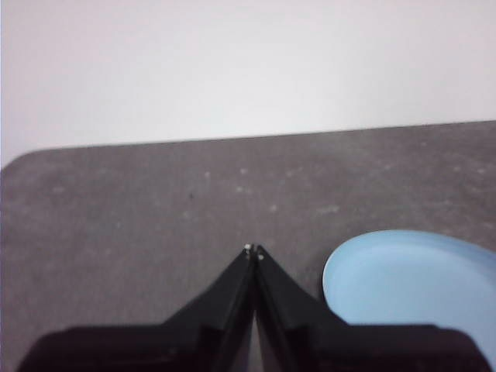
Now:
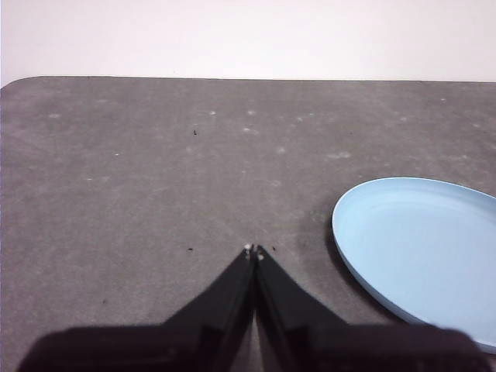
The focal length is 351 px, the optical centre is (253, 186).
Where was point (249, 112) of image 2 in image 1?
[242, 171]
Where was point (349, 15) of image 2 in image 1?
[328, 75]
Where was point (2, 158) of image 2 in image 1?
[10, 237]
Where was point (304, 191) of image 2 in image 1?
[297, 248]
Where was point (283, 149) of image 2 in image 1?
[275, 207]
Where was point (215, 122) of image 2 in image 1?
[209, 184]
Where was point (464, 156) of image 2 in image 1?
[446, 202]
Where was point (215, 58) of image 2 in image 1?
[207, 121]
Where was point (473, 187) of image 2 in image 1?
[457, 232]
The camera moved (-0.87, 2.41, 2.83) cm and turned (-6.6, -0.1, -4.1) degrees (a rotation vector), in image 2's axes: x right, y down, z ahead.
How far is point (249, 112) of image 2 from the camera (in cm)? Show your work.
Same point in image 1: (242, 171)
Lens distortion: small
With the camera's turn undone = (242, 171) rotated by (6.6, 0.1, 4.1) degrees = (245, 129)
Parallax in y = 129 − 112 = 17 px
Pixels from centre = 129 − 186 = -57 px
Depth = (focal length × move down − pixels from centre × move ahead) ÷ parallax = (351 × 2.41 − (-57) × 2.83) ÷ 17 = (845.91 − (-161.31)) ÷ 17 = 1007.22 ÷ 17 = 59.2 cm
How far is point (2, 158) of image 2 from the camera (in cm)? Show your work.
Same point in image 1: (10, 237)
Lens distortion: small
With the camera's turn undone = (10, 237) rotated by (6.6, 0.1, 4.1) degrees = (11, 179)
Parallax in y = 179 − 158 = 21 px
Pixels from centre = 179 − 186 = -7 px
Depth = (focal length × move down − pixels from centre × move ahead) ÷ parallax = (351 × 2.41 − (-7) × 2.83) ÷ 21 = (845.91 − (-19.81)) ÷ 21 = 865.72 ÷ 21 = 41.2 cm
